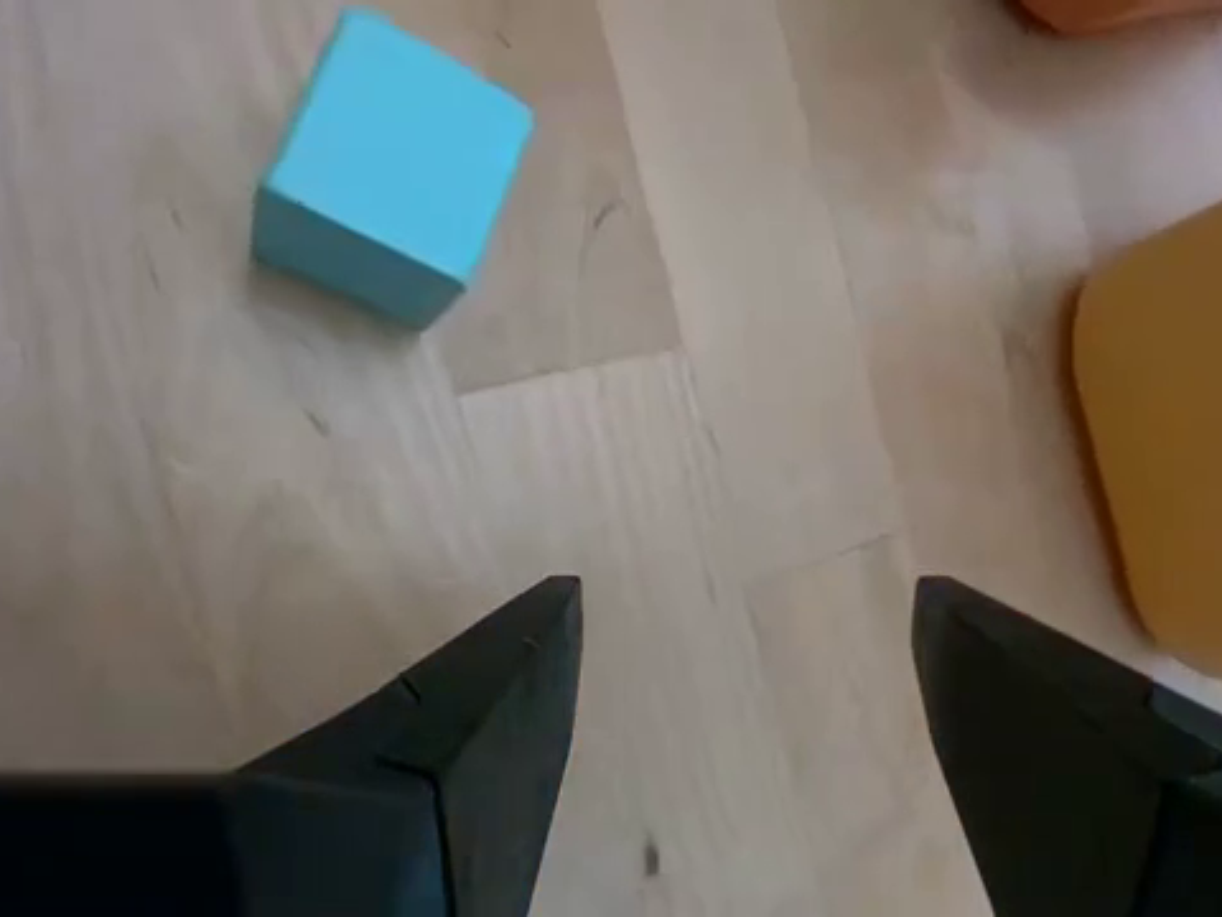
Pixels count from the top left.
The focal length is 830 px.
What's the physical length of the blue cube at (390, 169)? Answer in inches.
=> 1.6 inches or so.
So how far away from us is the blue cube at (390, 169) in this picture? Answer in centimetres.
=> Roughly 11.2 centimetres from the viewpoint.
